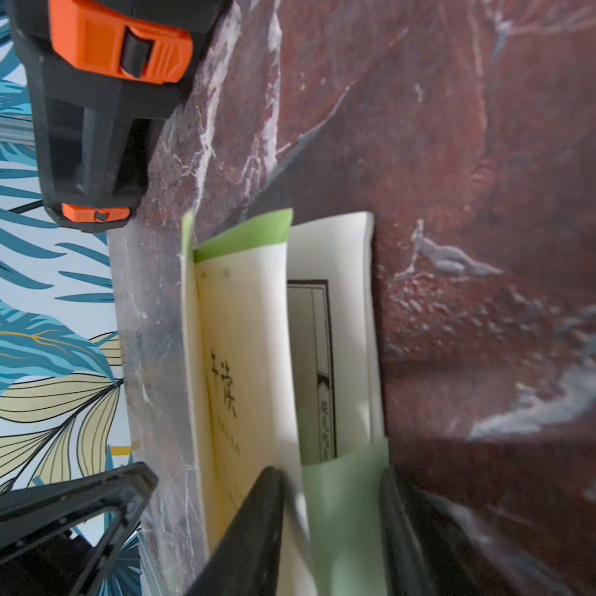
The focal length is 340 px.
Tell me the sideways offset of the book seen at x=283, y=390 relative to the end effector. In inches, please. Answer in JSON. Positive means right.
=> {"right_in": -0.5}
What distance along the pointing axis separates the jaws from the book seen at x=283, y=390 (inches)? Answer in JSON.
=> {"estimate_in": 0.4}
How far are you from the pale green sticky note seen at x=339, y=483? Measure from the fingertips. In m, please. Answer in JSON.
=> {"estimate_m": 0.007}
